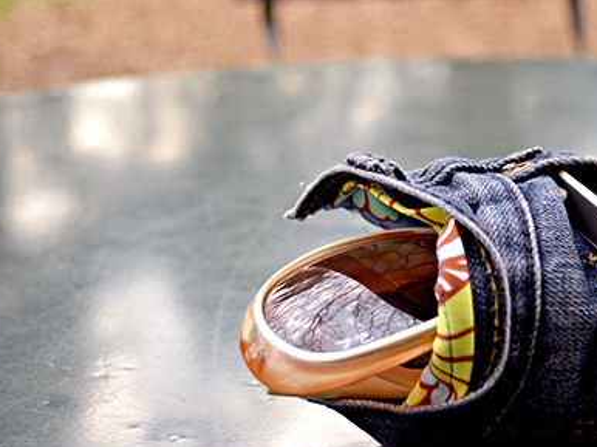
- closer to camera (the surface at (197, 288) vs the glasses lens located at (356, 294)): the glasses lens located at (356, 294)
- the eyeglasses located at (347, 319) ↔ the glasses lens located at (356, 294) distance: 1.1 centimeters
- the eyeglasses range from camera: 34.5 centimeters
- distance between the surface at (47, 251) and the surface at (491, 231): 22.1 centimeters
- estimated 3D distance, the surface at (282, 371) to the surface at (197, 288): 13.6 centimeters
